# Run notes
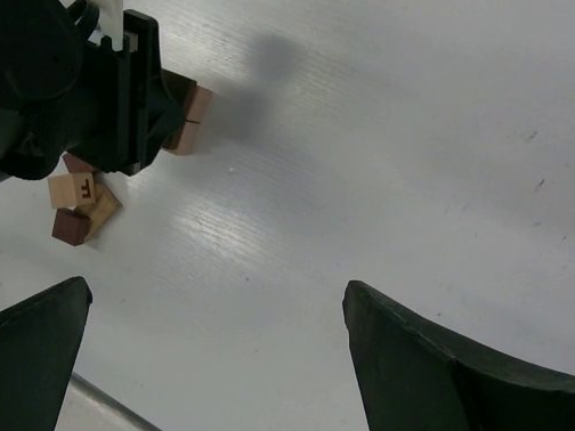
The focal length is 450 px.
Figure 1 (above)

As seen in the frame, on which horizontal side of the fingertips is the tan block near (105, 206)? left
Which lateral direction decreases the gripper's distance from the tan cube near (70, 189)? left
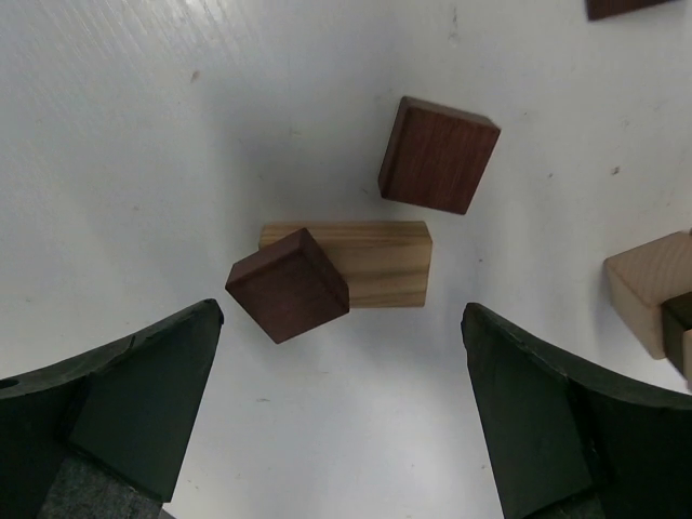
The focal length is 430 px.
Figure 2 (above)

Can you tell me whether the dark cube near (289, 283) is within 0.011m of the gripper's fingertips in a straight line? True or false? False
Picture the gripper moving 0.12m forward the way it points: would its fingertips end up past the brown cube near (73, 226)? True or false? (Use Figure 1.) False
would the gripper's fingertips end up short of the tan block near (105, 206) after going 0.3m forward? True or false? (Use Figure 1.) False
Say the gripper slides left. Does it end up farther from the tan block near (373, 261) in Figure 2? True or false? True
